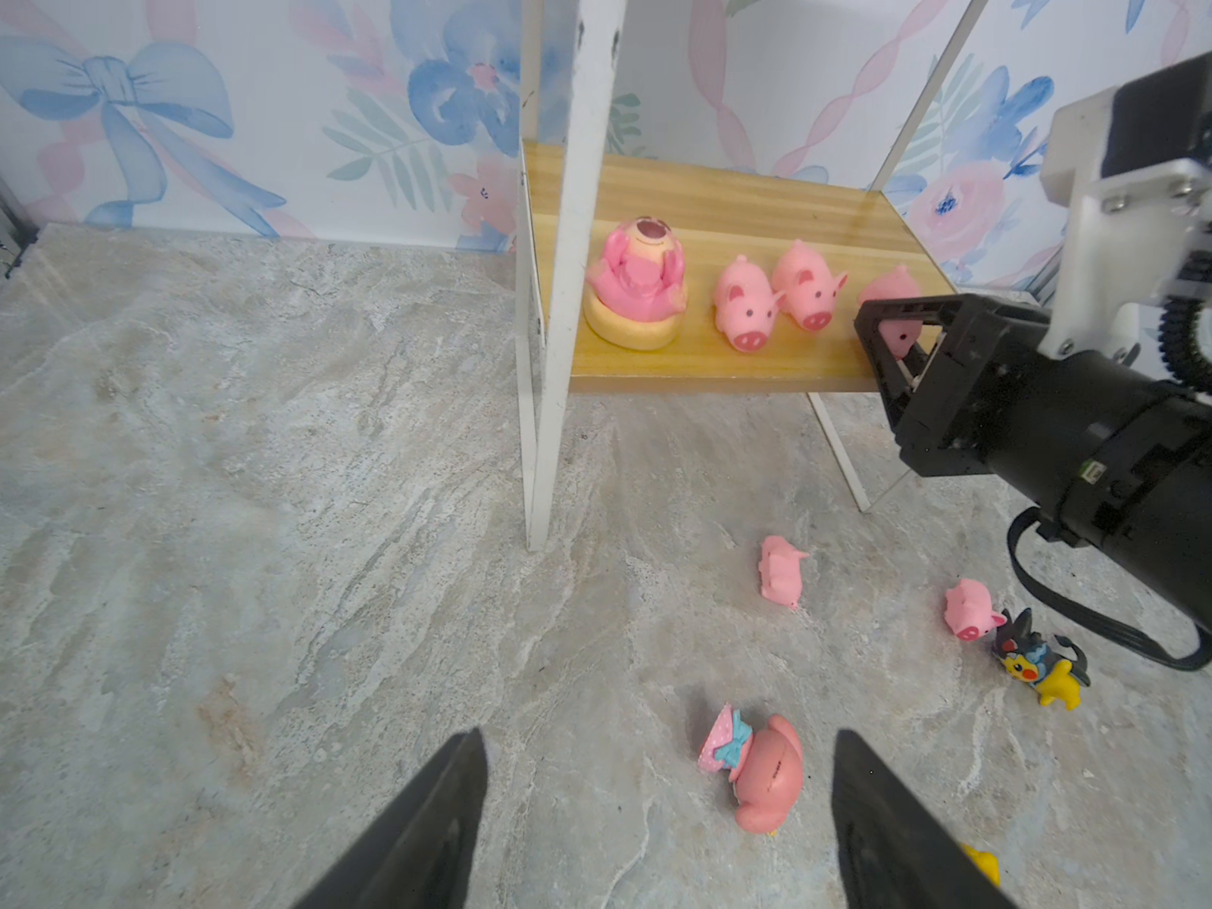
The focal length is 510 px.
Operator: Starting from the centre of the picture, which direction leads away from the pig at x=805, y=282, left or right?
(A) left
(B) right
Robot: (A) left
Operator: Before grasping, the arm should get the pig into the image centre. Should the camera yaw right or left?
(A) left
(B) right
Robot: (B) right
